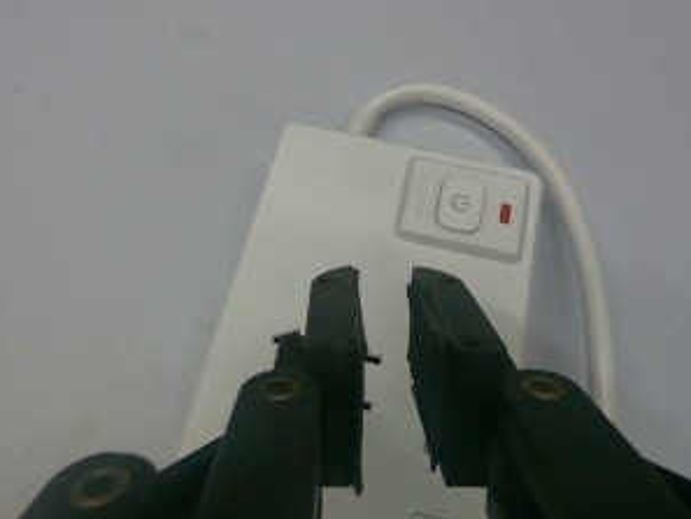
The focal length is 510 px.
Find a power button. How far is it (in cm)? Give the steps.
Position in the image: (461, 194)
Edge pixels: (438, 203), (482, 203)
Apparent span = 482 − 438 = 44 px
Actual span ≈ 1.3 cm
Distance = focal length × actual span / apparent span = 510 × 1.3 / 44 = 15.1 cm
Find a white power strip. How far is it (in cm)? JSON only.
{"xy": [375, 205], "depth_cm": 15.3}
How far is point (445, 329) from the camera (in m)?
0.081
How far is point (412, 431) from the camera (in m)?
0.131
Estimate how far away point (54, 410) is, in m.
0.156
